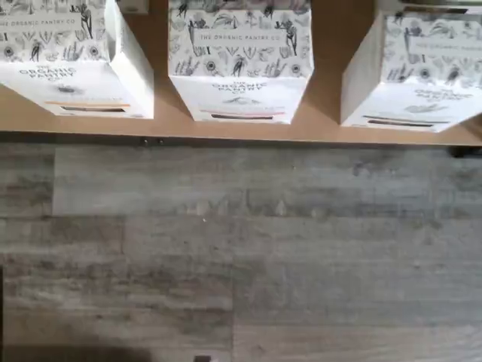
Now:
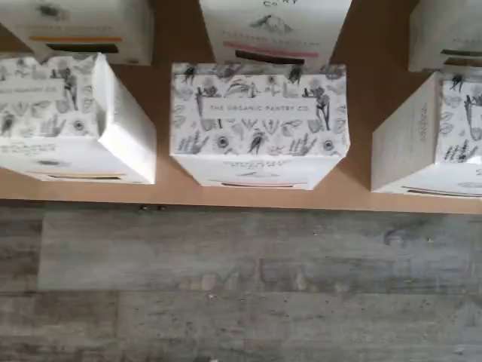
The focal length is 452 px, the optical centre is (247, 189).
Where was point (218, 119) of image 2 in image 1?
[207, 46]
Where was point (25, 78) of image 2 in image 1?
[49, 12]
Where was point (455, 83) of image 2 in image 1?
[396, 18]
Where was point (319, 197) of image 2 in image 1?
[296, 131]
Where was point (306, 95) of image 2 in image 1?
[277, 27]
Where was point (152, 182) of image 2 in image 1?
[151, 116]
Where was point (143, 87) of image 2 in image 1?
[142, 34]
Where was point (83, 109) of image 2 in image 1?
[97, 38]
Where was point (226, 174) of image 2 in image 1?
[215, 101]
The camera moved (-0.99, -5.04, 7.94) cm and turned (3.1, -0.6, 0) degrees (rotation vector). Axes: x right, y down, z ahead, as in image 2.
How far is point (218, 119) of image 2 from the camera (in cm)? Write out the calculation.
In image 1: (207, 46)
Lens distortion: small
Without the rotation = (207, 46) rotated by (-3.1, 0.6, 0) degrees = (212, 73)
Shift in y = 73 − 119 = -46 px
Pixels from centre = 73 − 189 = -116 px
Depth = (focal length × move down − pixels from centre × move ahead) ÷ shift = (452 × (-5.04) − (-116) × 7.94) ÷ (-46) = (-2278.08 − (-921.04)) ÷ (-46) = -1357.04 ÷ (-46) = 29.5 cm
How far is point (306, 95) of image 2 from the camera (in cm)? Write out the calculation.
In image 1: (277, 27)
Lens distortion: small
Without the rotation = (277, 27) rotated by (-3.1, 0.6, 0) degrees = (281, 54)
Shift in y = 54 − 95 = -41 px
Pixels from centre = 54 − 189 = -135 px
Depth = (focal length × move down − pixels from centre × move ahead) ÷ shift = (452 × (-5.04) − (-135) × 7.94) ÷ (-41) = (-2278.08 − (-1071.9)) ÷ (-41) = -1206.18 ÷ (-41) = 29.4 cm
